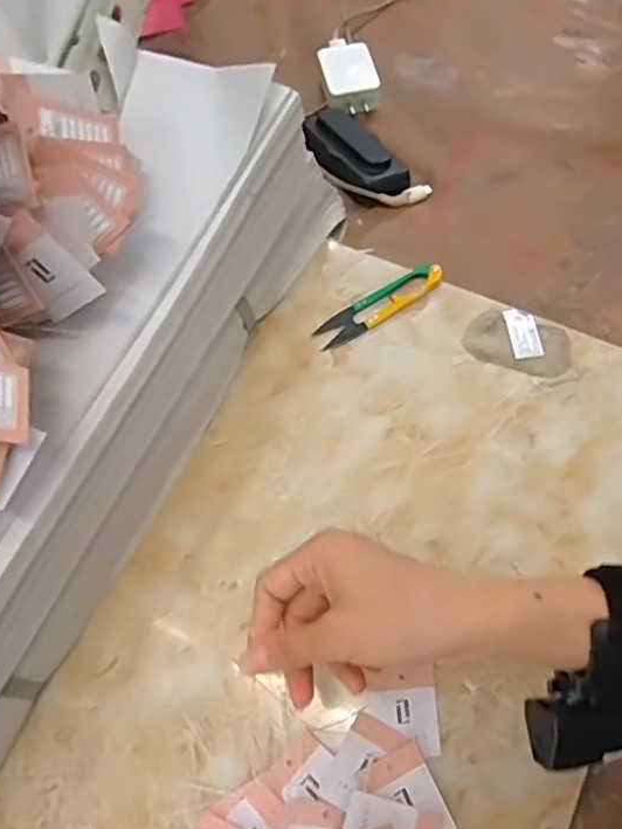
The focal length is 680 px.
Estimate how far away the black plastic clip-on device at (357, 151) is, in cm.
55.3
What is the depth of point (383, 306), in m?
0.487
